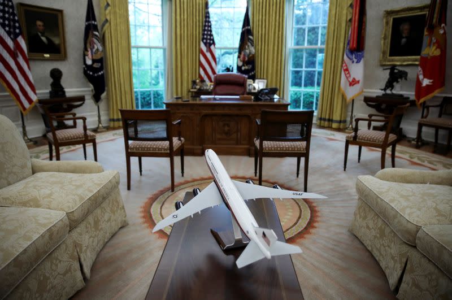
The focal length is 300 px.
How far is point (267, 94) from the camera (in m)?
4.629
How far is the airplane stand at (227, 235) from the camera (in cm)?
155.3
